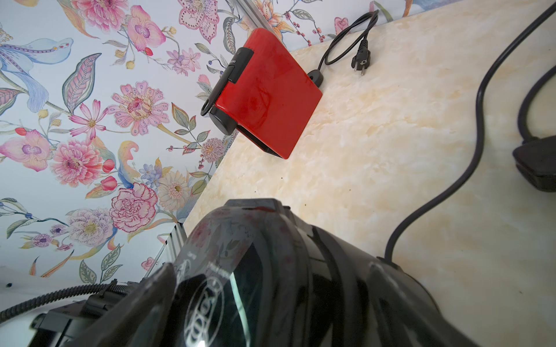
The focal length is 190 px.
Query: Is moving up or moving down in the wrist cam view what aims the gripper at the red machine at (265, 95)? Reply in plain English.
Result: In the camera picture, the vertical way to aim at the red machine is up.
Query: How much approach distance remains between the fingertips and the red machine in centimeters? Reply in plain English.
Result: Along the gripper's pointing direction, the red machine lies ahead of the fingertips by 36.1 cm.
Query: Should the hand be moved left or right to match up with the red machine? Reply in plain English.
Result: Relative to the gripper, the red machine is on the left.
